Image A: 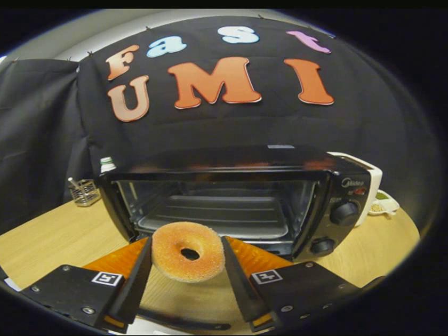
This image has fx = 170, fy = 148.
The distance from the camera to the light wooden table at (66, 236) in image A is 0.268 m.
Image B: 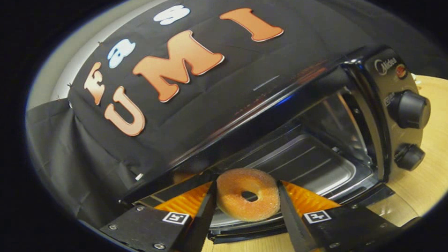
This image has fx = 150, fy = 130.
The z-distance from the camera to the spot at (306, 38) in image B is 0.513 m.
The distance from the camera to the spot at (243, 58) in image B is 0.590 m.
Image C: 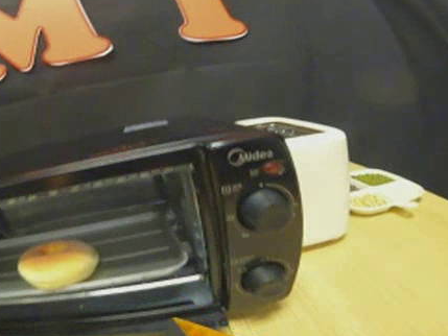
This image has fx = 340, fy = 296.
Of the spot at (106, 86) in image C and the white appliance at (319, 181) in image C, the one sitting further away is the spot at (106, 86) in image C.
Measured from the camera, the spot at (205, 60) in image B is 0.610 m away.
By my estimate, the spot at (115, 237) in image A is 0.292 m from the camera.
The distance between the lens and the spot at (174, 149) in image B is 0.766 m.
